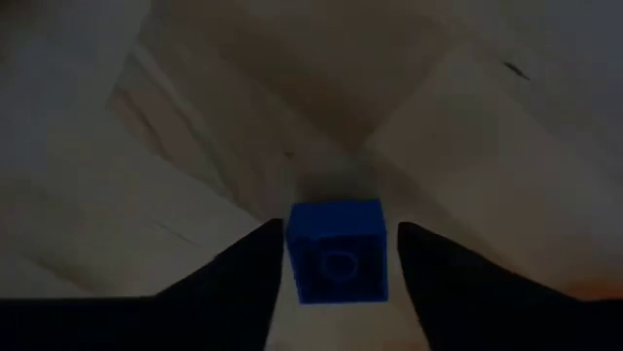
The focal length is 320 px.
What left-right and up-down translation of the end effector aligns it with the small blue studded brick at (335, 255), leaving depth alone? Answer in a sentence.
Aligning the claw with the small blue studded brick at (335, 255) in the end effector's frame takes 0.1 inches left and 0.3 inches down.

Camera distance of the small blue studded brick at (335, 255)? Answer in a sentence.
The estimated depth of the small blue studded brick at (335, 255) from the camera is 4.2 inches.

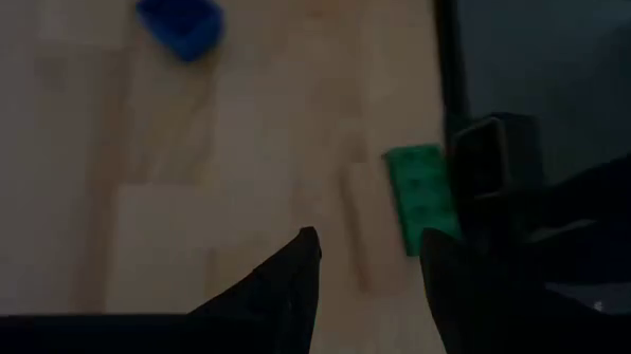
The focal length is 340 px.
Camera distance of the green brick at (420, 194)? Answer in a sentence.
The estimated depth of the green brick at (420, 194) from the camera is 8.0 inches.

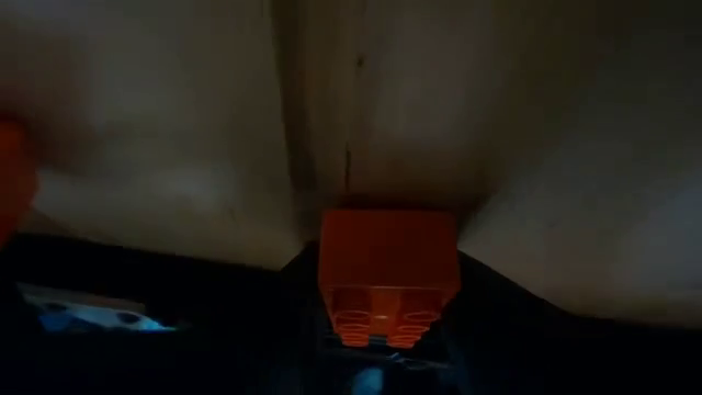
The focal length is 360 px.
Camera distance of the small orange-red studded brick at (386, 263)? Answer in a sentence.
The estimated depth of the small orange-red studded brick at (386, 263) from the camera is 3.1 inches.

